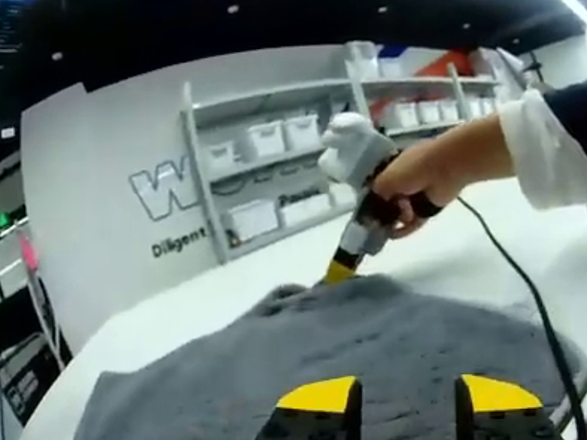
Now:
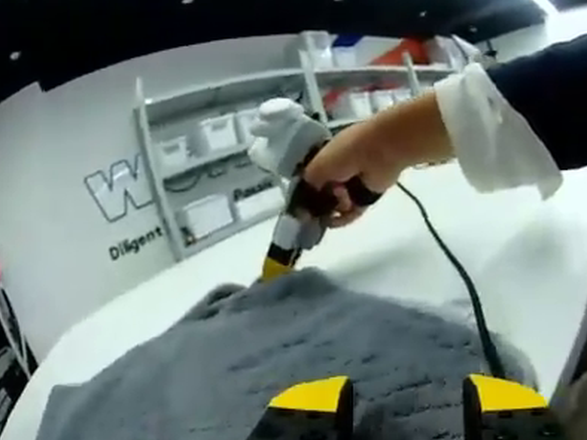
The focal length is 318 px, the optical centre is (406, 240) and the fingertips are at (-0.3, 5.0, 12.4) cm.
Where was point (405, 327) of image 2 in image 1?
[473, 326]
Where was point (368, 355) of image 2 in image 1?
[443, 349]
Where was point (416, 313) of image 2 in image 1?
[483, 313]
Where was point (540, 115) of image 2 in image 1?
out of view
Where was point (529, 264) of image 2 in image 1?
[578, 277]
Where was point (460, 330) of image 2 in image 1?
[524, 327]
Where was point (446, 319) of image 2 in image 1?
[511, 319]
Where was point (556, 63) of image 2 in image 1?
out of view
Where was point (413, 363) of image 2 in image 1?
[482, 356]
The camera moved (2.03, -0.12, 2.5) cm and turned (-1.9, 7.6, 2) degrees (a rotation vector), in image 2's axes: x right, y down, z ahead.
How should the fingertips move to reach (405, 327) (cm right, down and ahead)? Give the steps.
Match in image 1: (473, 326)
Lens distortion: too large to triangulate
Depth by eye ≈ 18.0 cm
Right of the camera ≈ 0.0 cm
Down from the camera ≈ 5.1 cm
Offset = (right, down, depth) − fingertips = (0.0, 5.1, 18.0) − (-0.3, 5.0, 12.4) = (0.3, 0.1, 5.6) cm
Between the fingers? no
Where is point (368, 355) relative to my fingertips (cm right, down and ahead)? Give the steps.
Match in image 1: (443, 349)
Lens distortion: too large to triangulate
Depth by eye ≈ 16.5 cm
Right of the camera ≈ -2.1 cm
Down from the camera ≈ 6.3 cm
Offset = (right, down, depth) − fingertips = (-2.1, 6.3, 16.5) − (-0.3, 5.0, 12.4) = (-1.8, 1.3, 4.1) cm
Between the fingers? no
